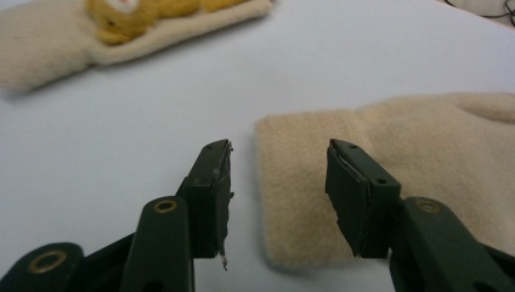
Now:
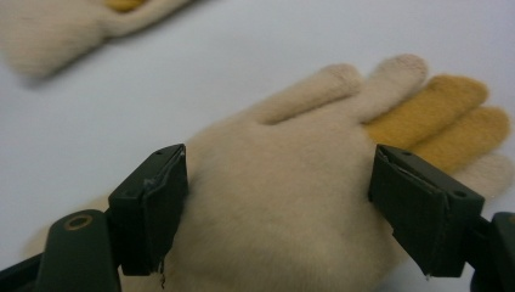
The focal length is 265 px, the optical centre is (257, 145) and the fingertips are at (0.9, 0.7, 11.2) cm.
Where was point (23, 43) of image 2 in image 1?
[8, 60]
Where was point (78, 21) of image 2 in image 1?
[65, 47]
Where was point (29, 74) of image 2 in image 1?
[8, 89]
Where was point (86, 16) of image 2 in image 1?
[74, 44]
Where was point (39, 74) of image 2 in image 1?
[17, 90]
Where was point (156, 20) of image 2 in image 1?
[141, 56]
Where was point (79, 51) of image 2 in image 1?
[61, 74]
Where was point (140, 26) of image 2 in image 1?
[124, 59]
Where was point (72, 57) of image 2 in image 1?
[53, 78]
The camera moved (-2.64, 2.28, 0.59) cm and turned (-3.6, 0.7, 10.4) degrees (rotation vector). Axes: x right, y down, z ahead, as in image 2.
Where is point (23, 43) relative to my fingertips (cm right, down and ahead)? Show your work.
Same point in image 1: (8, 60)
Lens distortion: small
Without the rotation = (8, 60) rotated by (3.6, -0.7, -10.4) degrees = (-16, 89)
Parallax in y = 89 - 43 = 46 px
Pixels from centre = 89 - 145 = -56 px
Depth = (focal length · move down - pixels from centre · move ahead) / parallax = (265 · 2.28 - (-56) · 0.59) / 46 = (604.2 - (-33.04)) / 46 = 637.24 / 46 = 13.9 cm
Right of the camera = (x - centre x) · depth / focal length = (23 - 257) · 13.9 / 265 = -12.3 cm
Down from the camera = (y - centre y) · depth / focal length = (43 - 145) · 13.9 / 265 = -5.4 cm
From the fingertips = (right, down, depth) - fingertips = (-12.3, -5.4, 13.9) - (0.9, 0.7, 11.2) = (-13.2, -6.1, 2.7) cm
Is that point where the fingertips would close? no
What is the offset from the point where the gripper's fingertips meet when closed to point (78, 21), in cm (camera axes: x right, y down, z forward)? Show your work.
Same point in image 1: (65, 47)
Lens distortion: small
Without the rotation = (65, 47) rotated by (3.6, -0.7, -10.4) degrees = (39, 65)
Parallax in y = 65 - 21 = 44 px
Pixels from centre = 65 - 145 = -80 px
Depth = (focal length · move down - pixels from centre · move ahead) / parallax = (265 · 2.28 - (-80) · 0.59) / 44 = (604.2 - (-47.2)) / 44 = 651.4 / 44 = 14.8 cm
Right of the camera = (x - centre x) · depth / focal length = (78 - 257) · 14.8 / 265 = -10.0 cm
Down from the camera = (y - centre y) · depth / focal length = (21 - 145) · 14.8 / 265 = -6.9 cm
From the fingertips = (right, down, depth) - fingertips = (-10.0, -6.9, 14.8) - (0.9, 0.7, 11.2) = (-10.9, -7.6, 3.6) cm
Is that point where the fingertips would close? no
